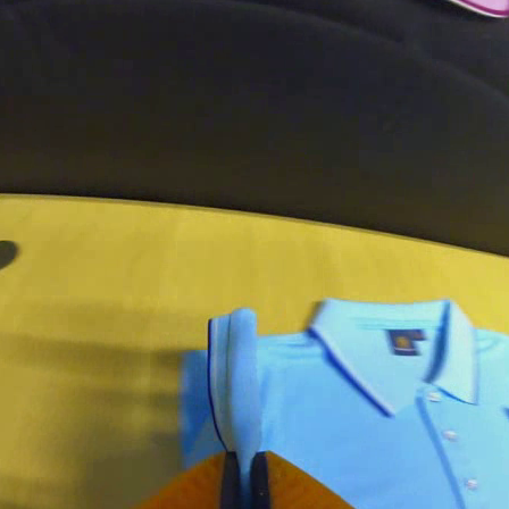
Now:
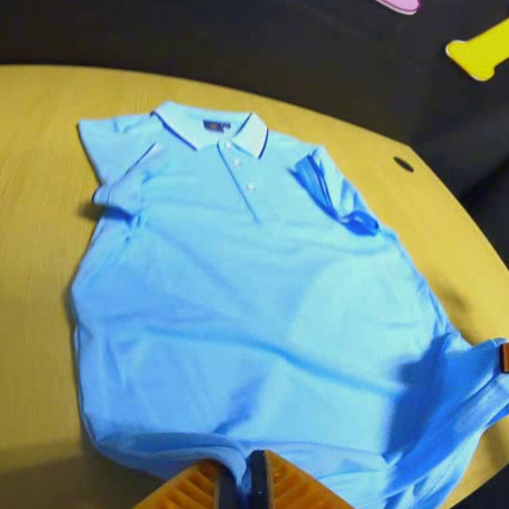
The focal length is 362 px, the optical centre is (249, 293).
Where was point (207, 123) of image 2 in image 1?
[391, 335]
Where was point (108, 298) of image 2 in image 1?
out of view
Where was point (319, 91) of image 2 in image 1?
out of view
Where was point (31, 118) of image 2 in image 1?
[86, 346]
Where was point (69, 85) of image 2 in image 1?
[154, 254]
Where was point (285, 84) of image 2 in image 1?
[470, 224]
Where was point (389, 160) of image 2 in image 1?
out of view
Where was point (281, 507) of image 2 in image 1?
on the gripper
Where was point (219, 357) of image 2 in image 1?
out of view
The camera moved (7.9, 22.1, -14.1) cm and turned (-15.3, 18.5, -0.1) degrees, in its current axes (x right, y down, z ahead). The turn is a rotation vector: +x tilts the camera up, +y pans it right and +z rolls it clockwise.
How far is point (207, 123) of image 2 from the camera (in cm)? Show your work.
Same point in image 1: (391, 335)
Lens distortion: too large to triangulate
Depth by eye ≈ 44.8 cm
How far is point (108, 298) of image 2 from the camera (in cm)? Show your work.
Same point in image 1: out of view, so can't triangulate
Depth by eye ≈ 23.1 cm
